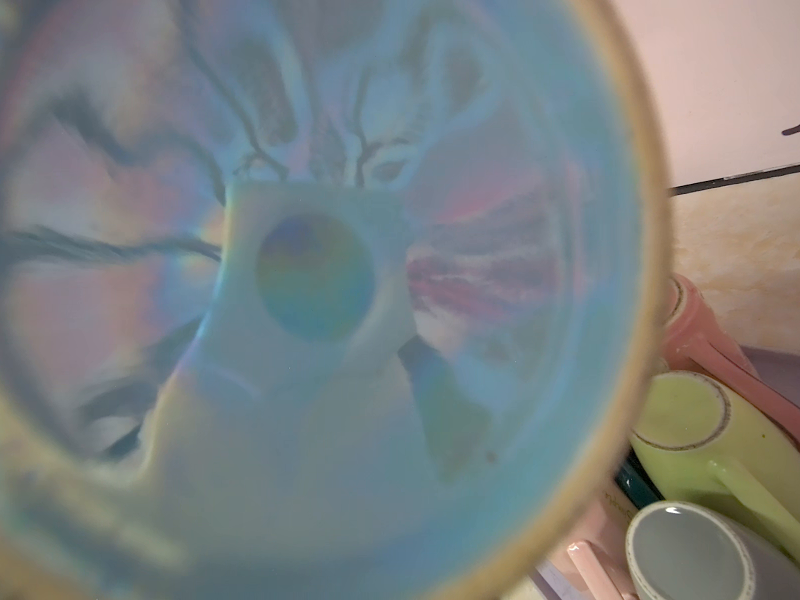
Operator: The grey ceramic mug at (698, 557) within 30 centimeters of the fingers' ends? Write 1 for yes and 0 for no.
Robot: 1
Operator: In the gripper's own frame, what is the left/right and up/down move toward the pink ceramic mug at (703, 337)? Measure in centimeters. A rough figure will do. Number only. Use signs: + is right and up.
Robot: 24, -5
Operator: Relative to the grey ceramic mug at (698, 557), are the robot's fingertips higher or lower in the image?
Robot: higher
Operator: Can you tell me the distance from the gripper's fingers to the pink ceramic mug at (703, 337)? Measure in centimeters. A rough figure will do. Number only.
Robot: 28
